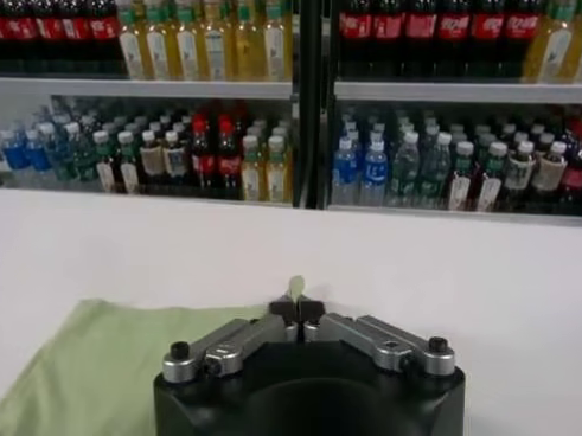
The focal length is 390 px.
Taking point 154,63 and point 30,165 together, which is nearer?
point 154,63

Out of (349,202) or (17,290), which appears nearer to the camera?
(17,290)

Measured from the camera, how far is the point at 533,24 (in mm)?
854

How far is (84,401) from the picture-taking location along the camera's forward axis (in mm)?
178

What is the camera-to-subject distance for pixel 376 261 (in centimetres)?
26.3

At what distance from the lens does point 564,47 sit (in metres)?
0.87

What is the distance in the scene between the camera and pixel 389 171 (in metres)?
1.07

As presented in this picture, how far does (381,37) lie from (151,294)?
2.829ft

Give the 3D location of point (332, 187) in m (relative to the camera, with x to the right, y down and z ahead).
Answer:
(0.112, -0.082, 1.075)

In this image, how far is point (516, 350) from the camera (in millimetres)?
201

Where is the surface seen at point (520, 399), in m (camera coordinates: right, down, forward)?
(0.105, 0.083, 0.179)

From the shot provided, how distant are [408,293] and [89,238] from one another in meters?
0.23

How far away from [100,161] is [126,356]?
1.09m

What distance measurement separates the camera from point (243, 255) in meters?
0.27

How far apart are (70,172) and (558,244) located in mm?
1255

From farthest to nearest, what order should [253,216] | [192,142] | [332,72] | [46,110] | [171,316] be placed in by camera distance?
[46,110]
[192,142]
[332,72]
[253,216]
[171,316]

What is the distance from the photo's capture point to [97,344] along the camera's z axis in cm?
20.5

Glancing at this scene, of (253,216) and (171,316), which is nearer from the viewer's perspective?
(171,316)

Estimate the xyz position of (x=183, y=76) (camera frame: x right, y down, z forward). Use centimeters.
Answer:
(-27.7, -36.3, 100.7)

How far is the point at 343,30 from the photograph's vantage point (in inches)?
35.33

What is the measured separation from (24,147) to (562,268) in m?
1.35

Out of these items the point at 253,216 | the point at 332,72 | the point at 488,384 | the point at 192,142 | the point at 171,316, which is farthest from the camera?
the point at 192,142

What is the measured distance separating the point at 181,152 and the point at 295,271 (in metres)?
0.92
